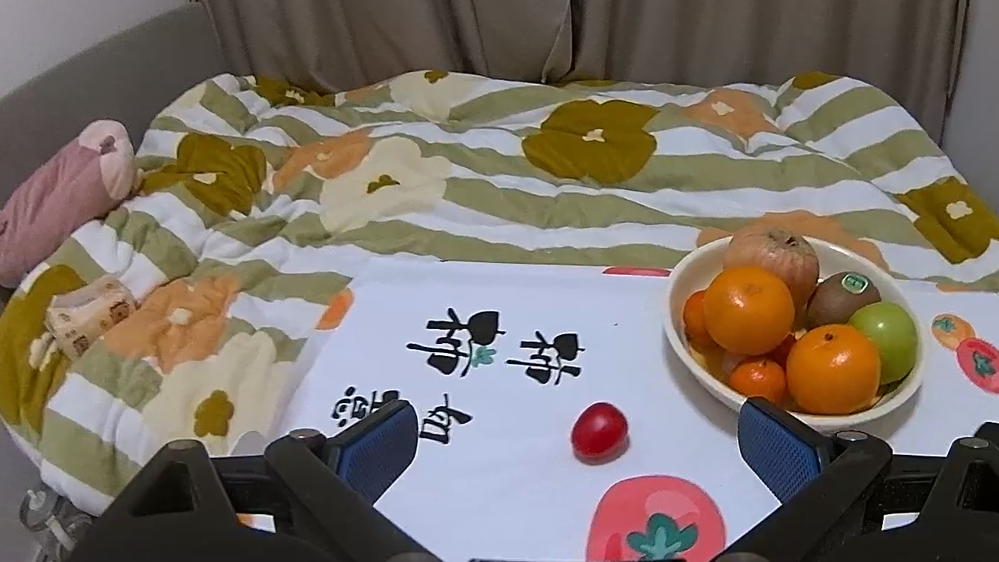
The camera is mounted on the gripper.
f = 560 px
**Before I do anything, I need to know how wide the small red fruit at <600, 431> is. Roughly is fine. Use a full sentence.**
A grasp on the small red fruit at <600, 431> requires a jaw opening of about 4 centimeters.

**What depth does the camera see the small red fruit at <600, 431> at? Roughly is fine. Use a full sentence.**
The small red fruit at <600, 431> has a depth from the camera of 32 centimeters.

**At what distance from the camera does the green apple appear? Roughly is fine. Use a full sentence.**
The image puts the green apple at a depth of 33 centimeters.

